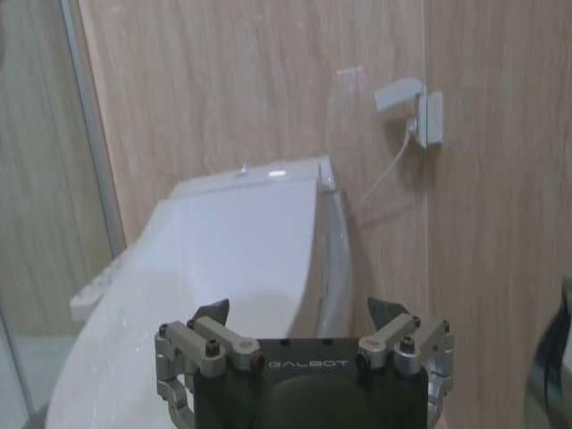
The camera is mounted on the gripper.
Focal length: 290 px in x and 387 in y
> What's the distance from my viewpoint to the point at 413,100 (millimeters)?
746 mm
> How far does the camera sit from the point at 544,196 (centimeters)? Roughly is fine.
36 cm
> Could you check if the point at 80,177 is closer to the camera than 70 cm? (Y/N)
N
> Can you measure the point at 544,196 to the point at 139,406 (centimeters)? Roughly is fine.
53 cm
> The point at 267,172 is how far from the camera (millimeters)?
703 mm
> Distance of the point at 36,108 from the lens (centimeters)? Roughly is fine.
88 cm
